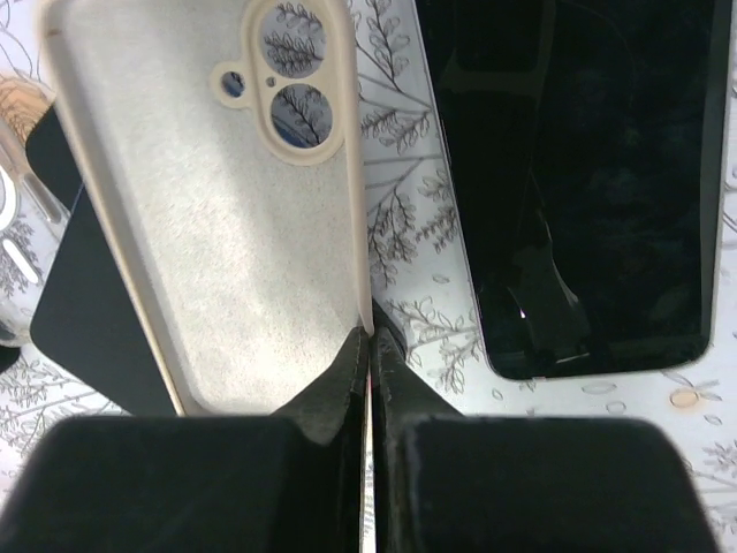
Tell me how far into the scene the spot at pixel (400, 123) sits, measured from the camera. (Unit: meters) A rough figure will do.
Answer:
0.14 m
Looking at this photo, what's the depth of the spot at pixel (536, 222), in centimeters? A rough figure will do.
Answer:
13 cm
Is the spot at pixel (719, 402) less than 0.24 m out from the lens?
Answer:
yep
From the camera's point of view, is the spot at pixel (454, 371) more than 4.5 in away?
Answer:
yep
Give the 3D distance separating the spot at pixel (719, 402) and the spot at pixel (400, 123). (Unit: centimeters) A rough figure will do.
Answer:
15 cm
